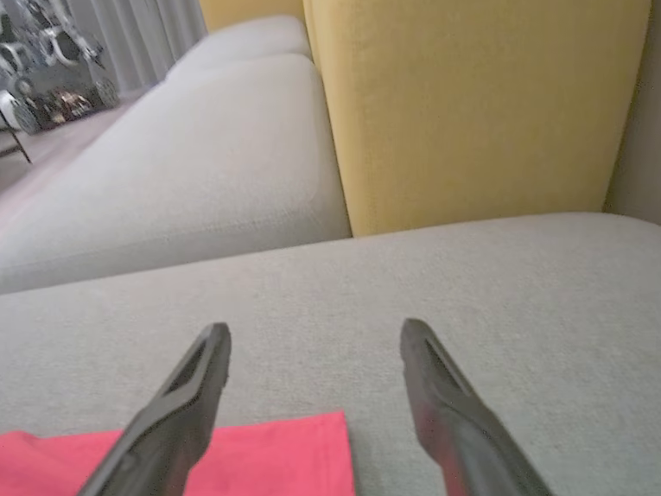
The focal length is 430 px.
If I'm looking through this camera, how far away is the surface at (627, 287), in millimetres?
I'd say 316 millimetres.
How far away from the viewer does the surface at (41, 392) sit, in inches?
It's about 11.4 inches away.
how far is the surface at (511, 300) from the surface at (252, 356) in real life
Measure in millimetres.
Around 191 millimetres.
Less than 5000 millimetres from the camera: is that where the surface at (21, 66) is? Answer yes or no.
Yes
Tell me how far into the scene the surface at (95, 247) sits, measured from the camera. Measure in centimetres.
About 58.3 centimetres from the camera.
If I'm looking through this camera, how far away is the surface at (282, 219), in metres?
0.584 metres.
